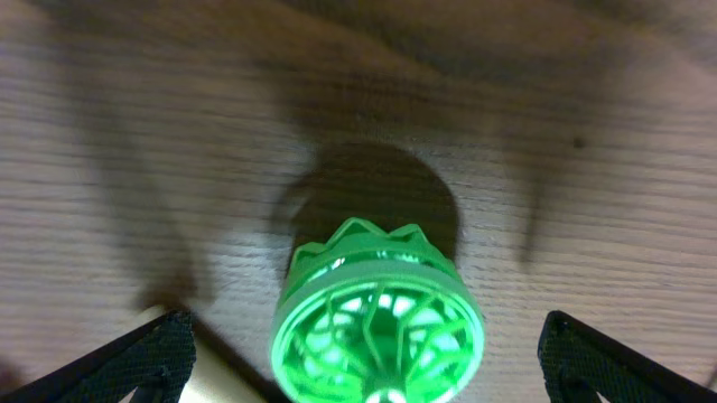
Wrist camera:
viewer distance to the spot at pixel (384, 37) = 76 mm
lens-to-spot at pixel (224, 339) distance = 111 mm
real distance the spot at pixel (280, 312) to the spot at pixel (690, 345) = 147 mm
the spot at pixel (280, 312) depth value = 80 mm
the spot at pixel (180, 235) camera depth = 94 mm
